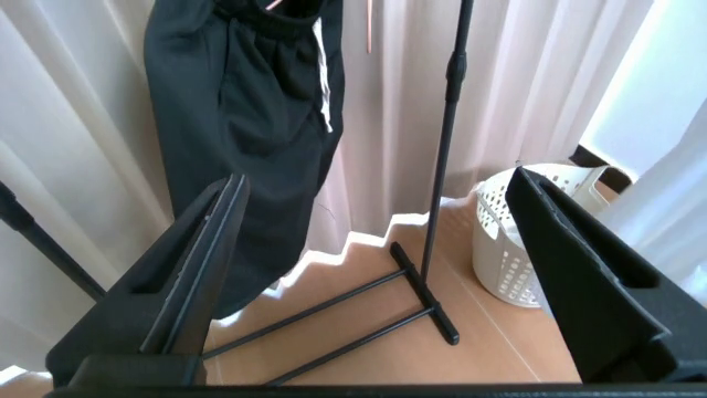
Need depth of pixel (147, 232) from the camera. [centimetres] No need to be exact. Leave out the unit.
95

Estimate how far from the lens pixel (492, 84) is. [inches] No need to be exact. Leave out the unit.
44

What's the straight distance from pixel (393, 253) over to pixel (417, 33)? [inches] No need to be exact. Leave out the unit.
30

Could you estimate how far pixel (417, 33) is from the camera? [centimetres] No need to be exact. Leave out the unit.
91

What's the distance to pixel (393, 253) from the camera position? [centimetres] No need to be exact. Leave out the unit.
136

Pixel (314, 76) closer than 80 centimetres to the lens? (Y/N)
Y

